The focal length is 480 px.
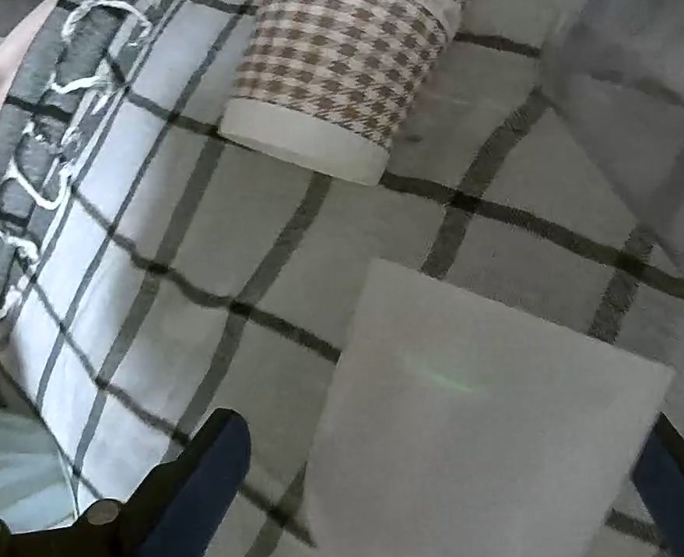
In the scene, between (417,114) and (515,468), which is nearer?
(515,468)

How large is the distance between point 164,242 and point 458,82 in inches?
5.21

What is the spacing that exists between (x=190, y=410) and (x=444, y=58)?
15.8 centimetres

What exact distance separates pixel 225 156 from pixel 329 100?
0.280ft

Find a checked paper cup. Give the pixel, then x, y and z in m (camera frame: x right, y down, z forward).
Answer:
(363, 8), at (0.003, -0.067, 0.106)

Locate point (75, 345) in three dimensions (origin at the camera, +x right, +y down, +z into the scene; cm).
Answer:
(-13.8, 3.3, 21.6)

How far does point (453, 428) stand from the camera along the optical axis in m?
0.070

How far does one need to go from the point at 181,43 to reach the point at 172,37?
12 millimetres

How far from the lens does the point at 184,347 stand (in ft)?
0.587

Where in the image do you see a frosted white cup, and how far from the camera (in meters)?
(473, 452), 0.069 meters

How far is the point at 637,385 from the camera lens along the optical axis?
0.209 feet

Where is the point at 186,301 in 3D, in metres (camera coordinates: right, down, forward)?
(-0.062, 0.009, 0.182)

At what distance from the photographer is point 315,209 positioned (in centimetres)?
16.2

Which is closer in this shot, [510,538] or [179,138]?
[510,538]

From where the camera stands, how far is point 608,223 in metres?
0.118

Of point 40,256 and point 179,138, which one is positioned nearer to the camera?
point 179,138

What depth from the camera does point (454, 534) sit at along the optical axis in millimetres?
70

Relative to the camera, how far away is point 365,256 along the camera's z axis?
15.0cm

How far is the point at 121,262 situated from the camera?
206 millimetres
